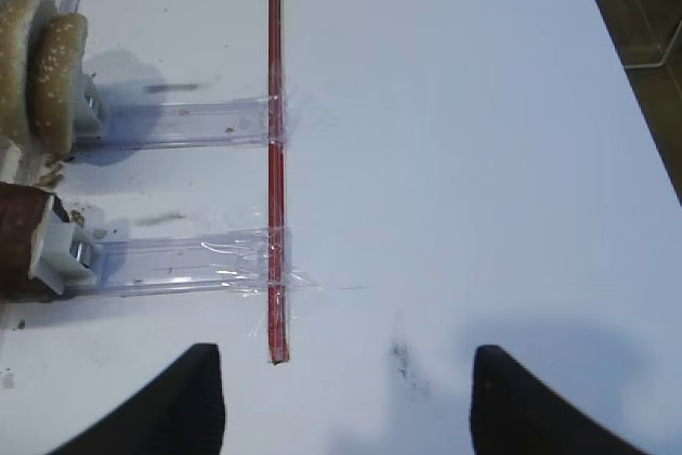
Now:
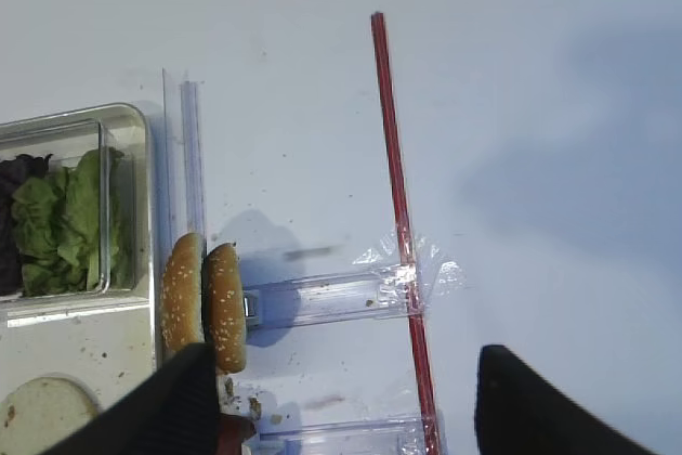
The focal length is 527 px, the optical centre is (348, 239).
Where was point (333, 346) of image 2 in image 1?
[183, 167]
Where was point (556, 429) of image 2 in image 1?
on the gripper
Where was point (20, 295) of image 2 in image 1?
out of view
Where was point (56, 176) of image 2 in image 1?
out of view
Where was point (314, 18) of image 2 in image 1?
out of view
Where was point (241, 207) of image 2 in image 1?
[109, 46]
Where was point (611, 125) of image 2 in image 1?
[469, 15]
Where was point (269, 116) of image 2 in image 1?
out of view
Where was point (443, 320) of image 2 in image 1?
[303, 150]
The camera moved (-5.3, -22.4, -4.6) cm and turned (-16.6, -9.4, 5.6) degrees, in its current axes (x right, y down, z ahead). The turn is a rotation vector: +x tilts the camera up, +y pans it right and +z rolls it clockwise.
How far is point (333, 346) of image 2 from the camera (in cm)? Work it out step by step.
Match in image 1: (183, 167)
Lens distortion: small
Without the rotation = (183, 167) rotated by (16.6, 9.4, -5.6) degrees = (251, 20)
Shift in y = 20 - 346 = -326 px
Pixels from centre = 20 - 239 = -219 px
Depth = (focal length * move down - pixels from centre * move ahead) / shift = (527 * (-22.4) - (-219) * (-4.6)) / (-326) = (-11804.8 - 1007.4) / (-326) = -12812.2 / (-326) = 39.3 cm
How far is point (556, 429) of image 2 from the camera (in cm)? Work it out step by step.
Match in image 1: it moves with the camera, so can't triangulate
Depth ~ 8.2 cm
